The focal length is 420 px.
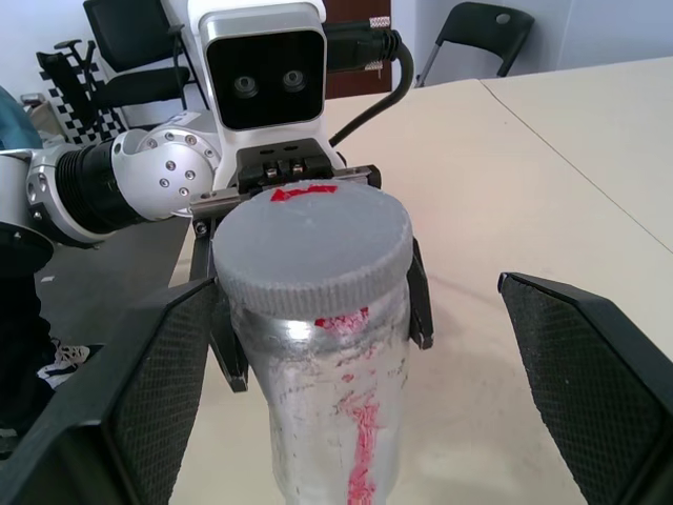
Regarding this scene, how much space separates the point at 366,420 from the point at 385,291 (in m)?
0.04

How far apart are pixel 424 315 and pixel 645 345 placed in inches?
2.22

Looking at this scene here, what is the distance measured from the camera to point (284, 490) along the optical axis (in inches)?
4.80

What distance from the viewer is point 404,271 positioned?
9.0cm

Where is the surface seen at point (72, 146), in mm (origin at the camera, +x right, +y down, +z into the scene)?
(-161, -66, 255)

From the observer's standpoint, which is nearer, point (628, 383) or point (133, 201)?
point (628, 383)

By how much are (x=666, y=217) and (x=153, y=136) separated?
0.38 meters

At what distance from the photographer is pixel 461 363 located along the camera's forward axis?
0.797 ft

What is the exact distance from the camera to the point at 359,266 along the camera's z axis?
0.08 m

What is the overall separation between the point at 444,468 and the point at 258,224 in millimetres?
170

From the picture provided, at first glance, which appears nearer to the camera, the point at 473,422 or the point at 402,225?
the point at 402,225

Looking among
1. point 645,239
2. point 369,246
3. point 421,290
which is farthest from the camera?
point 645,239

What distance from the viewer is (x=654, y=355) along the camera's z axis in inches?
2.48

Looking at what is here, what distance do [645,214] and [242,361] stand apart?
1.179 ft

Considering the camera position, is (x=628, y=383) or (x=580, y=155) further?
(x=580, y=155)

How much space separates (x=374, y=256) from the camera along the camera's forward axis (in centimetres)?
8.3

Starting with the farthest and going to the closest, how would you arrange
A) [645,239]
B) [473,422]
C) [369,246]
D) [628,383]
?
[645,239] → [473,422] → [369,246] → [628,383]

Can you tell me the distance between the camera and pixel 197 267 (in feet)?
0.49

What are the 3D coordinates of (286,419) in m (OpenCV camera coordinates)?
(-0.011, 0.041, 0.101)

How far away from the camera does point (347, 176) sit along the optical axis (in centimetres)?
16.2

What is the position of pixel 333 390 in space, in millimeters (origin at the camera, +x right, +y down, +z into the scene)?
(1, 32, 95)

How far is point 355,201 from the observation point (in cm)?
10.2

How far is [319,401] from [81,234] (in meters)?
0.23
